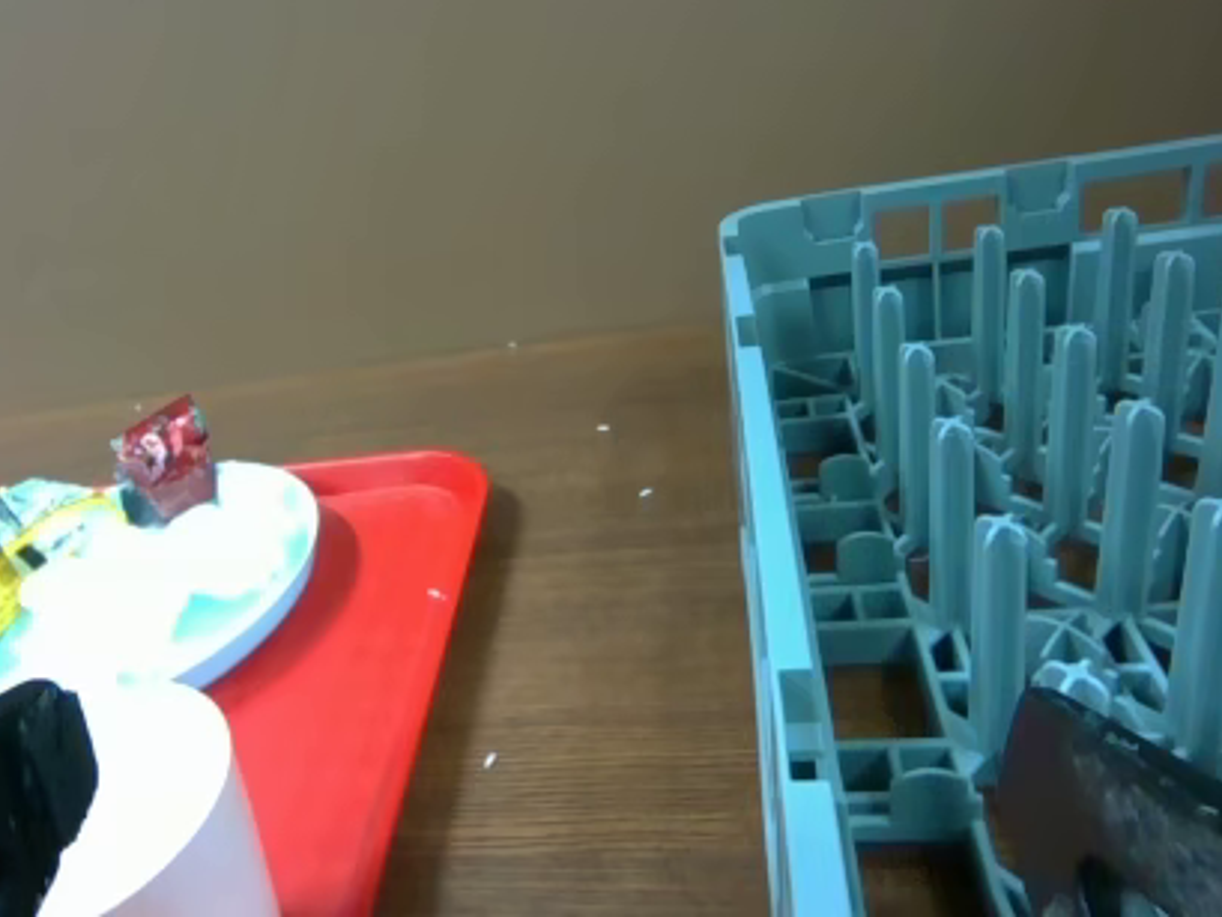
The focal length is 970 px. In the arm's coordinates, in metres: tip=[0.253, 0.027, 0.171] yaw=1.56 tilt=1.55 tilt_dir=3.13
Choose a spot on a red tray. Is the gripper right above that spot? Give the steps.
Red tray: pixel (324, 697)
Going straight down, the gripper lands: below the image
Error right in the image ≈ -0.122 m
Error up in the image ≈ 0.213 m
Image right, in the arm's axes = (cos(yaw), sin(yaw)) = (cos(1.56), sin(1.56)) = (0.011, 1.000)
Image up, in the arm's axes = (-sin(yaw), cos(yaw)) = (-1.000, 0.011)
Move = error right × image right + error up × image up = -0.122 × (0.011, 1.000) + 0.213 × (-1.000, 0.011) = (-0.214, -0.120) m
Target = tip + move = (0.253, 0.027) + (-0.214, -0.120) = (0.039, -0.093) m
Length of the move = √((-0.214)² + (-0.120)²) = 0.245 m
Lined up (within 0.02 m)? 0.245 ≥ 0.02, so no
